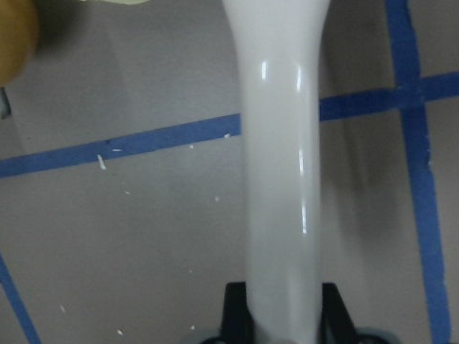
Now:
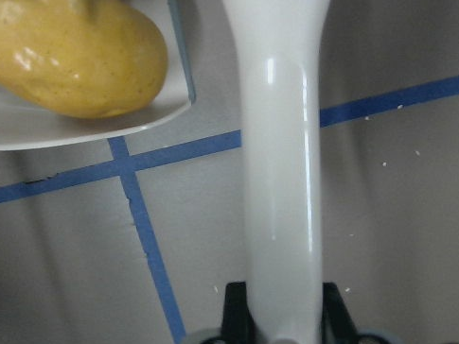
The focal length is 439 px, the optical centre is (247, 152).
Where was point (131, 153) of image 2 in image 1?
out of view
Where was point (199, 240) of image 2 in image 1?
[39, 258]
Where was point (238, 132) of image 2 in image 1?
[60, 151]
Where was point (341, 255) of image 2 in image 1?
[183, 291]
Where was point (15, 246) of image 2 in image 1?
out of view
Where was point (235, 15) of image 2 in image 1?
moved
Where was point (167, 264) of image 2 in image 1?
[14, 278]
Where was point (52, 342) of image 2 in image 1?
out of view
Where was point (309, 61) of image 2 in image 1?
moved
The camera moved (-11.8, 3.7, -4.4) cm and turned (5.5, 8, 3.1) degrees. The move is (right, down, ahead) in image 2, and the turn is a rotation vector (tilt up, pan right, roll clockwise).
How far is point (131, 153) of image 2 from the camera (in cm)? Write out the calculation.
Same point in image 1: out of view, so can't triangulate
Depth by eye: about 25.5 cm
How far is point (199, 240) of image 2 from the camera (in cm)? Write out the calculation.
Same point in image 1: (39, 258)
Lens distortion: small
Corrected for the turn = (39, 258) rotated by (-5.5, -8, -3.1) degrees = (-42, 329)
Parallax in x = -42 - 199 = -241 px
Pixels from centre = -42 - 247 = -289 px
Depth = (focal length * move right - pixels from centre * move ahead) / parallax = (439 * (-11.8) - (-289) * (-4.4)) / (-241) = (-5180.2 - 1271.6) / (-241) = -6451.8 / (-241) = 26.8 cm
